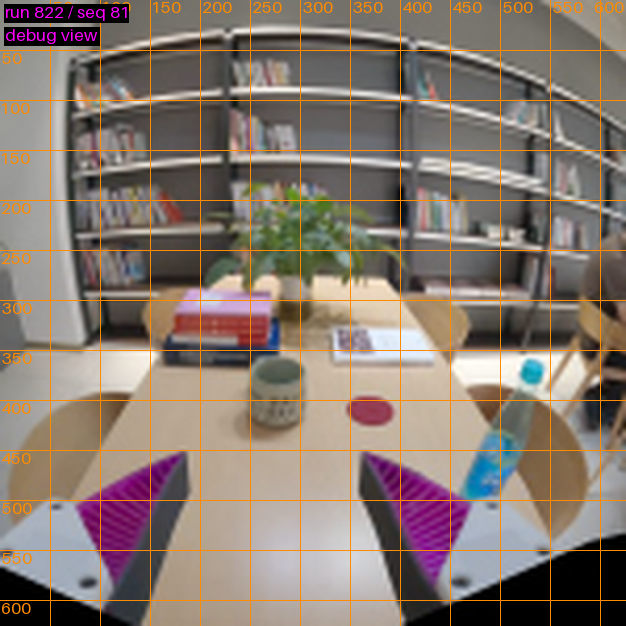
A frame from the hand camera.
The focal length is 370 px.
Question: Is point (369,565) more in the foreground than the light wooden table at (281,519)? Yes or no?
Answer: yes

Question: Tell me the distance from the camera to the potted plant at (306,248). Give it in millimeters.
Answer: around 828mm

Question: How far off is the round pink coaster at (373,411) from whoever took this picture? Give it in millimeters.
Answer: around 646mm

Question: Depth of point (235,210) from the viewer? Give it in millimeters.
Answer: around 2144mm

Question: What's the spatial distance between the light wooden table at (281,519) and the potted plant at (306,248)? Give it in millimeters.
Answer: around 585mm

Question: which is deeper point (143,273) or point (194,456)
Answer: point (143,273)

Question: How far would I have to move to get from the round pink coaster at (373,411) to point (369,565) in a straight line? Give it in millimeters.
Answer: around 318mm

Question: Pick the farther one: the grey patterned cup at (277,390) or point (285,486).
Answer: the grey patterned cup at (277,390)

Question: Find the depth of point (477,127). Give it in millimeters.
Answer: around 2126mm

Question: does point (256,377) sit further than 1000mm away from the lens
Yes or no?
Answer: no

